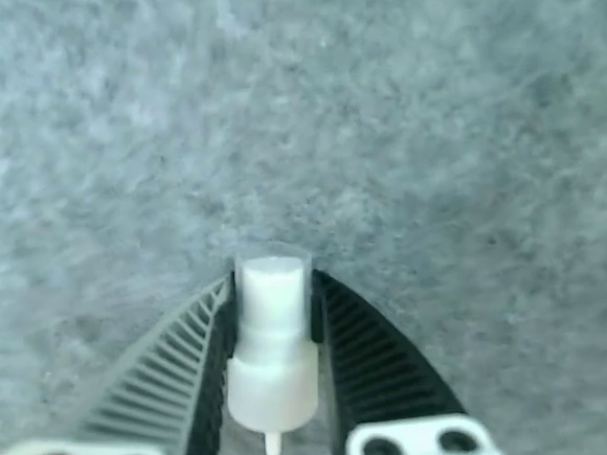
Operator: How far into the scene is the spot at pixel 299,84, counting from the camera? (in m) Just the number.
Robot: 0.104
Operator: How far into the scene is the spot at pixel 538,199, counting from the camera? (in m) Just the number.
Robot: 0.116
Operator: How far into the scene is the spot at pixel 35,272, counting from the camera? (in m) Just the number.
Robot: 0.115
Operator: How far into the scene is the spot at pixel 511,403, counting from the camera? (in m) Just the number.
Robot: 0.135
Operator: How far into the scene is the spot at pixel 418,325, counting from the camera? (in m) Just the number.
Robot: 0.125
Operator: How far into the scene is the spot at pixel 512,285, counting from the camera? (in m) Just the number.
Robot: 0.123
